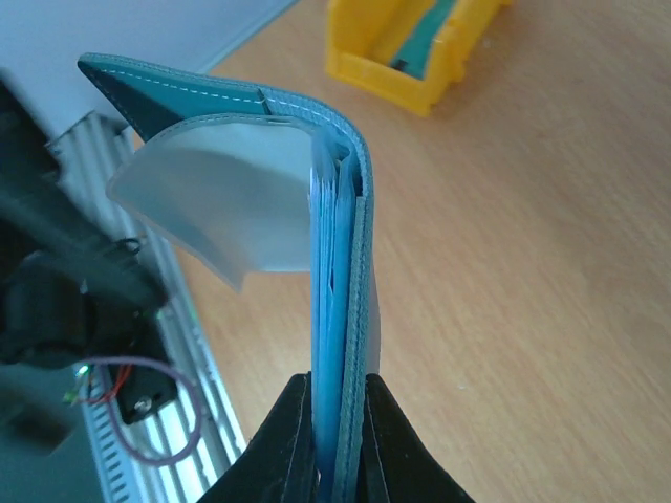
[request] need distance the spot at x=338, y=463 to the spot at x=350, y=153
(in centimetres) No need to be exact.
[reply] Around 5 centimetres.
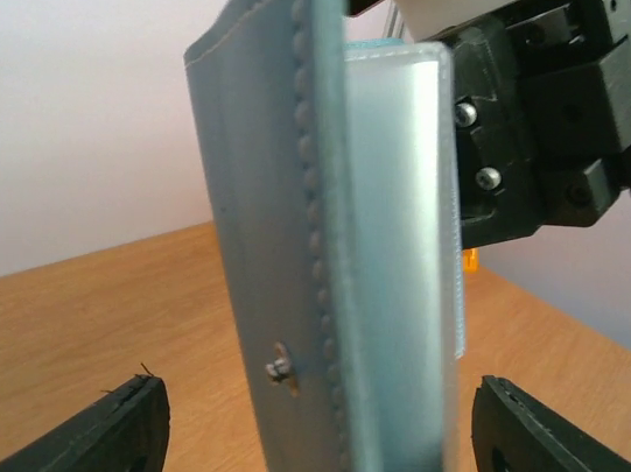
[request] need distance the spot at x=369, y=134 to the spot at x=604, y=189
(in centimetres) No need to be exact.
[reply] Around 10 centimetres.
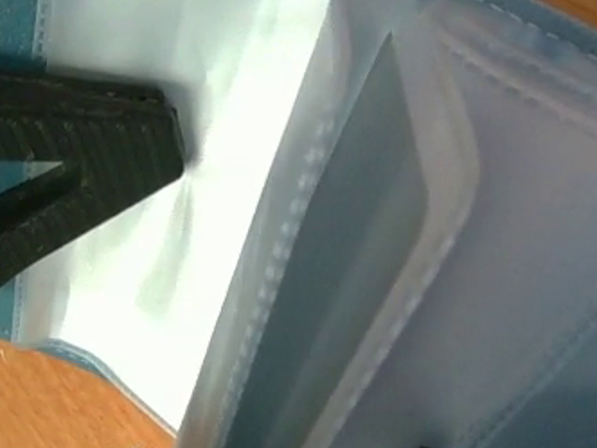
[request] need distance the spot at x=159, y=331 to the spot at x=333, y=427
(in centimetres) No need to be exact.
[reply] Around 6 centimetres.
